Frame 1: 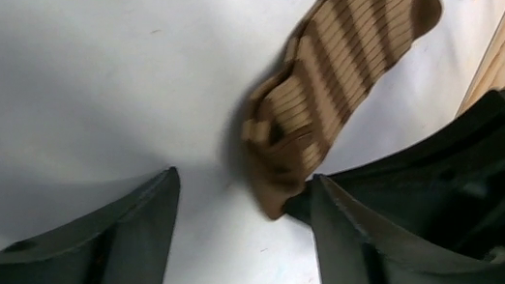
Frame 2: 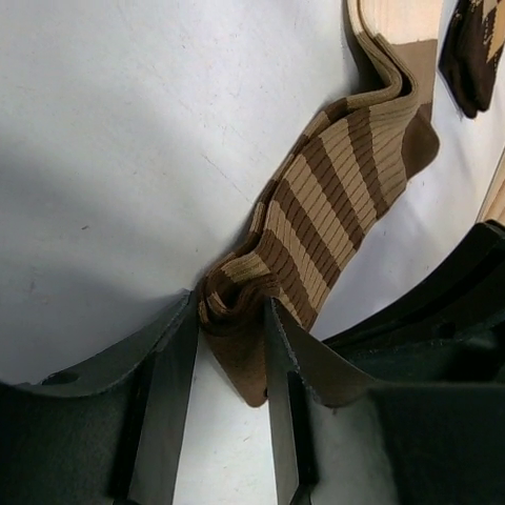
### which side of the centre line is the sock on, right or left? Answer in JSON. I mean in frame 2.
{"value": "right"}

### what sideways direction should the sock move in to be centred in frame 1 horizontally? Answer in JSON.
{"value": "left"}

